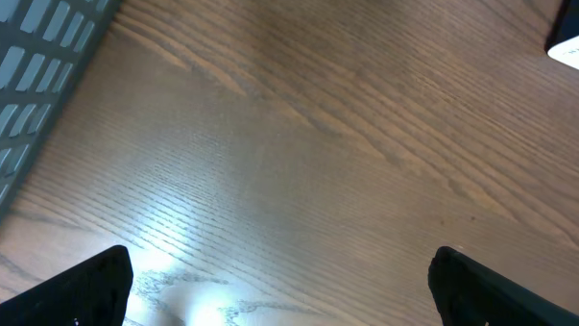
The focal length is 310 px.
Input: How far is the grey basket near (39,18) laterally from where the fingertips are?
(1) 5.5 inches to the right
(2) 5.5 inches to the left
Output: 2
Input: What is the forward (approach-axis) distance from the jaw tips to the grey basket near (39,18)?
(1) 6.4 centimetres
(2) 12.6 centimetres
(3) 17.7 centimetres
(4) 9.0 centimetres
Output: 2
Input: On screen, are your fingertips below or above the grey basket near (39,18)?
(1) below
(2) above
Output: 1
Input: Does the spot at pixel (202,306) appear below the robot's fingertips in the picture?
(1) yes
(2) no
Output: 1
